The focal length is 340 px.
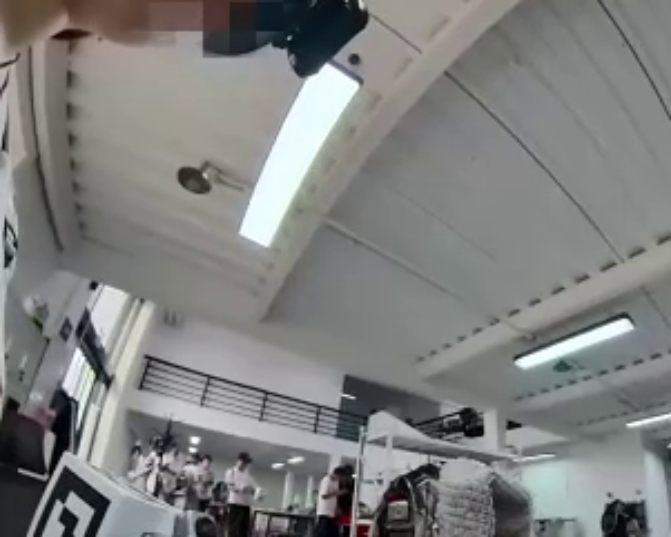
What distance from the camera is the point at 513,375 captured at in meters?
3.869

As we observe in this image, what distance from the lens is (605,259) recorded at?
2095mm

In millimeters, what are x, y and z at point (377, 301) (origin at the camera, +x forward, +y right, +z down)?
(3259, 391, 308)

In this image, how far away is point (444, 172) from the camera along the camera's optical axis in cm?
206.0

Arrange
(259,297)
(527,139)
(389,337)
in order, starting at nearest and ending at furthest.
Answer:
(527,139) → (259,297) → (389,337)

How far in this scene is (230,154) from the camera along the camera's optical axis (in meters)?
2.345

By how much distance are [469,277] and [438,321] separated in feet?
2.584

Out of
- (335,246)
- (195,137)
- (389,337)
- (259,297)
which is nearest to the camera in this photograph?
(195,137)

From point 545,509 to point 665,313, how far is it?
3.736 meters

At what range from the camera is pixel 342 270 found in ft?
9.939

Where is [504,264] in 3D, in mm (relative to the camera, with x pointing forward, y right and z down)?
(2477, 1296, -92)

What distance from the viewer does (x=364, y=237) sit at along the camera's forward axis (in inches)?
104.60

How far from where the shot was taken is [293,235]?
2.509 m

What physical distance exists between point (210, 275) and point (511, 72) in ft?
9.652

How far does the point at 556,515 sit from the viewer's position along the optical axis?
3410 mm

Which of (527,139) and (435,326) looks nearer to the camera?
(527,139)

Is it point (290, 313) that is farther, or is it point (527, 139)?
point (290, 313)

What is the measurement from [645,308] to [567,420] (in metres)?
2.537

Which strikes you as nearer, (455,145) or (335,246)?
(455,145)

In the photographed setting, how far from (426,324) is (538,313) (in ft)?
3.817

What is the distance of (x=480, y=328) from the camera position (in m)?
3.243

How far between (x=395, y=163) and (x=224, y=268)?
6.315ft

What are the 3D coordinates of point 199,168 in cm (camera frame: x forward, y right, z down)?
(205.4, -77.0, -57.4)
